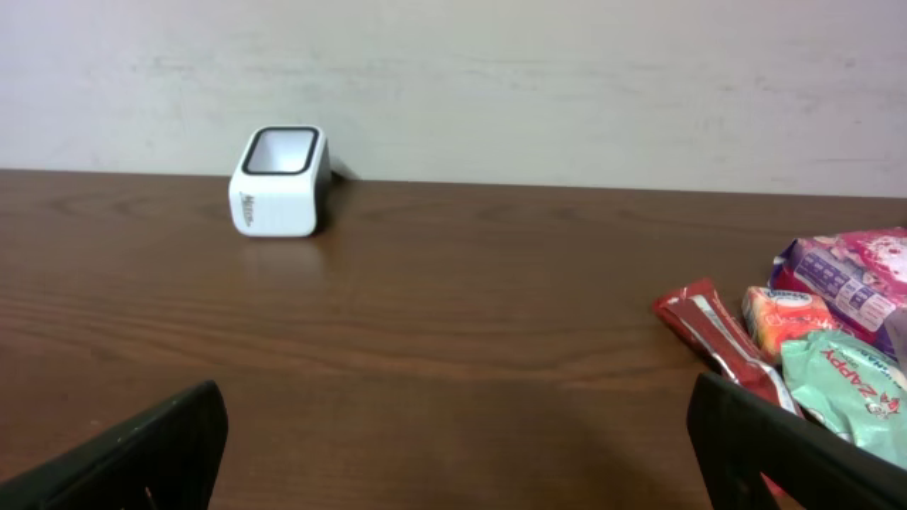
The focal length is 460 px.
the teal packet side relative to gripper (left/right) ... Right.
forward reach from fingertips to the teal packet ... 0.140 m.
